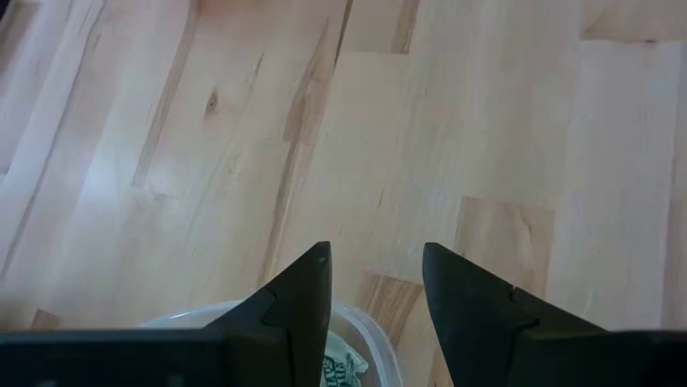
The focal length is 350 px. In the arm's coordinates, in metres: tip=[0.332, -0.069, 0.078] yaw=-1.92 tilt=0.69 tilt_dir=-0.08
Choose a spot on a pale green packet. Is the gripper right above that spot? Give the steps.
Pale green packet: pixel (345, 364)
Where the gripper would land: (398, 277)
Error right in the picture: about -0.026 m
Error up in the picture: about -0.042 m
Picture right, in the arm's axes = (cos(yaw), sin(yaw)) = (cos(-1.92), sin(-1.92)) = (-0.342, -0.940)
Picture up, in the arm's axes = (-sin(yaw), cos(yaw)) = (0.940, -0.342)
Move = error right * picture right + error up * picture up = -0.026 * (-0.342, -0.940) + (-0.042) * (0.940, -0.342) = (-0.031, 0.039) m
Target = tip + move = (0.332, -0.069) + (-0.031, 0.039) = (0.301, -0.030) m
Distance to move = sqrt((-0.031)^2 + 0.039^2) = 0.050 m
Lined up (within 0.02 m)? 0.050 >= 0.02, so no
